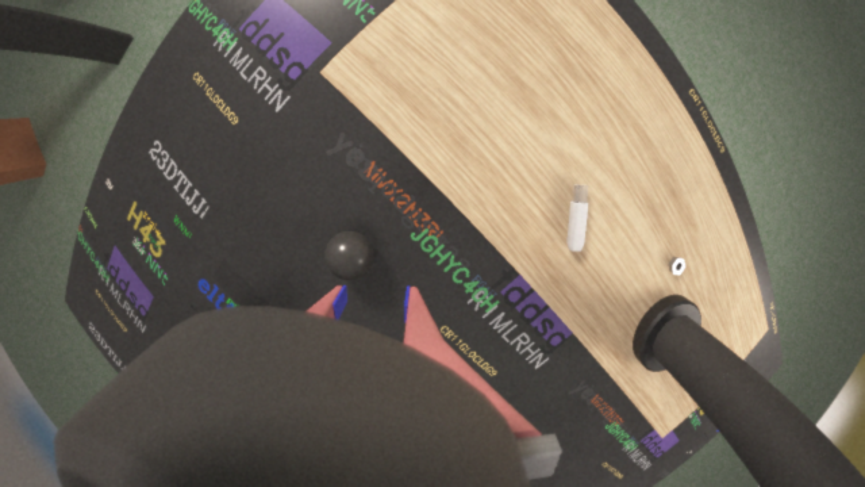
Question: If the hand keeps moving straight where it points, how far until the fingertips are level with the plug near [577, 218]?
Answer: About 126mm

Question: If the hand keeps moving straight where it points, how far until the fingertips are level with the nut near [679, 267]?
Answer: About 132mm

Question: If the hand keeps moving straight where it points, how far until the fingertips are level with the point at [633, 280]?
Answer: About 137mm

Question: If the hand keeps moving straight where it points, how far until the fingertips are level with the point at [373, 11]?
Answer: About 144mm

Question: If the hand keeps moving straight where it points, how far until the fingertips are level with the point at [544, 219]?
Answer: About 139mm

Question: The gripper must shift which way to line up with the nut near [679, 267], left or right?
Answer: Right

